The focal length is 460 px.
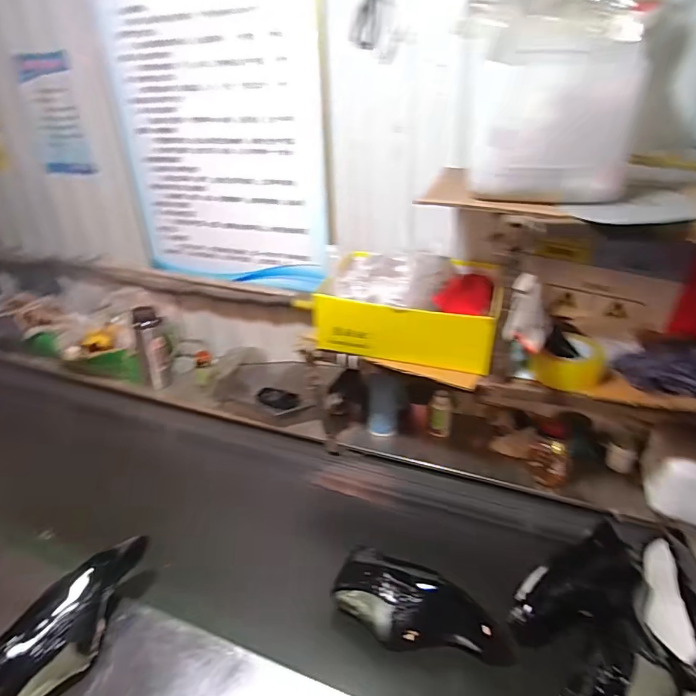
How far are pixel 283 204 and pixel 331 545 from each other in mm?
767

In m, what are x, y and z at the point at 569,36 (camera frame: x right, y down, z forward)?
(0.338, -0.475, 0.682)

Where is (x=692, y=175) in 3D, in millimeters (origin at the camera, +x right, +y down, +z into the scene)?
(581, -291, 754)

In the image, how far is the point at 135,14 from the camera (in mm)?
1026

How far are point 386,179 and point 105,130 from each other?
0.835m

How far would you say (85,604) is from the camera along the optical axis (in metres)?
0.659

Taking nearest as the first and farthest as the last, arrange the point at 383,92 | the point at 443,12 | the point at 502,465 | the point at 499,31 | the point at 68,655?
the point at 68,655
the point at 499,31
the point at 443,12
the point at 383,92
the point at 502,465

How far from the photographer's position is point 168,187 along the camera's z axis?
1.228 metres

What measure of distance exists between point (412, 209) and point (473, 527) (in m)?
0.652

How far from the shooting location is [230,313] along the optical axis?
4.494 ft

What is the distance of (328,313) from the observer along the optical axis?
34.74 inches

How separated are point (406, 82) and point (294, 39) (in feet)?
0.819

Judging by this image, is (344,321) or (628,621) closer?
(628,621)

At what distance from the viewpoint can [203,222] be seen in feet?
4.089

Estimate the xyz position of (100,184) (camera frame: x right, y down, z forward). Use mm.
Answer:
(-723, -479, 1358)

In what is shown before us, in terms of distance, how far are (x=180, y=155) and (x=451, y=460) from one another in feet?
3.325

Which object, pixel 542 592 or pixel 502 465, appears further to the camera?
pixel 502 465

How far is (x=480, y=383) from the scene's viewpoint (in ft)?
2.812

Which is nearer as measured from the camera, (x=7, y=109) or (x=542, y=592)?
(x=542, y=592)

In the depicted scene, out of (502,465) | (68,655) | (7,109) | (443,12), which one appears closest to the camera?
(68,655)

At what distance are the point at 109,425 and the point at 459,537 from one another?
1070mm

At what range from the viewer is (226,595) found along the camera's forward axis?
30.59 inches

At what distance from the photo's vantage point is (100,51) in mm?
1169
